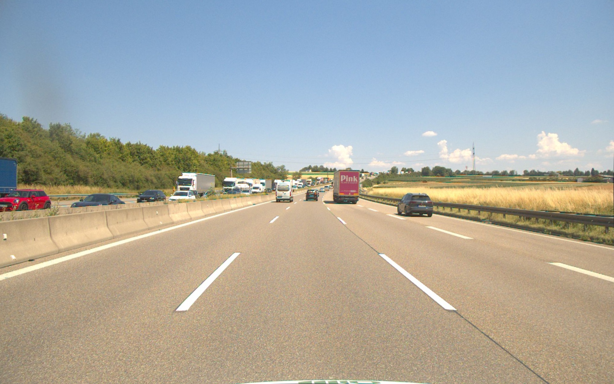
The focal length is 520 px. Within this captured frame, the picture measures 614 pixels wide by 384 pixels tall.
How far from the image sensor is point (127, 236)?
1628 centimetres

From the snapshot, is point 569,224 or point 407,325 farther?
point 569,224

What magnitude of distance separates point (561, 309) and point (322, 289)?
3.35 m

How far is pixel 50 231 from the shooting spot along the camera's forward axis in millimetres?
11982

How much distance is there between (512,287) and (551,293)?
66cm

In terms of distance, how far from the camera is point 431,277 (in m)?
9.32

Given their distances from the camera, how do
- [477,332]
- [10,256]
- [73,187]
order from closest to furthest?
[477,332] → [10,256] → [73,187]

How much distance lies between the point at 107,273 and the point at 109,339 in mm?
4427

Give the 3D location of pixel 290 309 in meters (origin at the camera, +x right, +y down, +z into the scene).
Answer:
(-0.28, 1.48, 6.67)

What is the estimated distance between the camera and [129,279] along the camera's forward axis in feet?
28.6

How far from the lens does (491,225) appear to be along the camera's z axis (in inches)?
979

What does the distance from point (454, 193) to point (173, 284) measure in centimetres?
4513

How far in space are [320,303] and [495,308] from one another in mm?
2319

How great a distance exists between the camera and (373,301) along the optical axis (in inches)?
285

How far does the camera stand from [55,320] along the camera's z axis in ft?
19.9

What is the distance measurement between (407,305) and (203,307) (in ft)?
8.93

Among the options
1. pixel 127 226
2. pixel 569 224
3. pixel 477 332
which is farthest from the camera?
pixel 569 224

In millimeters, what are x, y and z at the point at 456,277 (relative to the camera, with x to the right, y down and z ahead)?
(2636, 1530, 9396)

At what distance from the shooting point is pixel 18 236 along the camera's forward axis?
10640mm

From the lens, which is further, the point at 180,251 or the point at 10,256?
the point at 180,251

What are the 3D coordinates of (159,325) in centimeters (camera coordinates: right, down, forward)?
(-171, 146, 580)

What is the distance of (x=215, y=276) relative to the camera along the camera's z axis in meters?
9.11

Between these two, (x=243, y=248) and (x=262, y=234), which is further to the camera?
(x=262, y=234)
